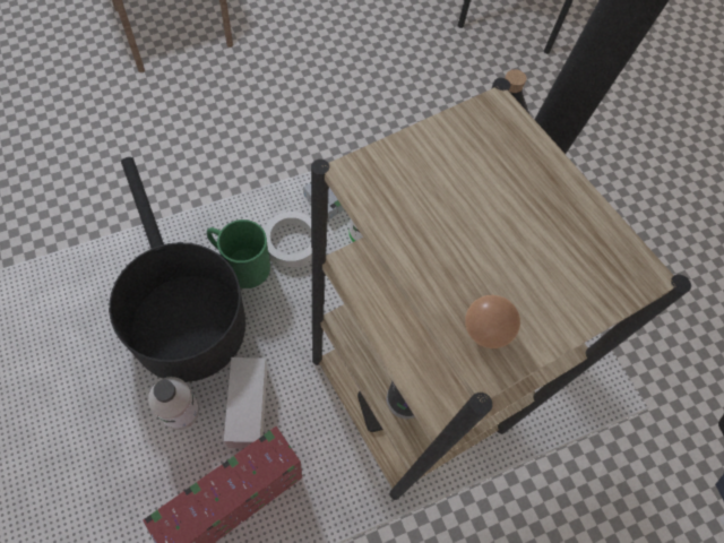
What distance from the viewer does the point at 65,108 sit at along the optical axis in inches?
93.89

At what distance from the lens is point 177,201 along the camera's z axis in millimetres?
2230

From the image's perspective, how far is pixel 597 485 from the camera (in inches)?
74.57

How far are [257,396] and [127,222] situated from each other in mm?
1456

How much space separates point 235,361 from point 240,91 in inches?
69.69

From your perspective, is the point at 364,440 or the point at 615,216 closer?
the point at 615,216

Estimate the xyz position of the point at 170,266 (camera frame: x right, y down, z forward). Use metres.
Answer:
(-0.324, -0.009, 1.034)

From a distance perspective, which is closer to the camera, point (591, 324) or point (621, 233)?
point (591, 324)

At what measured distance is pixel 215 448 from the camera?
95.5 cm

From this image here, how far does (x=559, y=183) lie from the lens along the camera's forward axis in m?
0.556

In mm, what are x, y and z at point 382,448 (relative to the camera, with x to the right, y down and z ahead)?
(31, 274, 964)

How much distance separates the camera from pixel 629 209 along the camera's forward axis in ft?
7.700

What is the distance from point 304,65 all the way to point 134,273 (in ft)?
5.920

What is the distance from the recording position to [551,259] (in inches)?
20.53

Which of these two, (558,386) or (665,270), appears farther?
(558,386)

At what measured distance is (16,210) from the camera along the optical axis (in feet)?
7.109

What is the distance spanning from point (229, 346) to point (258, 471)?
8.91 inches

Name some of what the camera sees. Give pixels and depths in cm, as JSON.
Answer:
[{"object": "ball", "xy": [492, 321], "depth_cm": 45.2}, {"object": "pot", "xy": [175, 302], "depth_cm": 105.3}, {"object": "box", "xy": [227, 493], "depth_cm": 79.0}, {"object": "mug", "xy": [243, 247], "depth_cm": 110.3}]
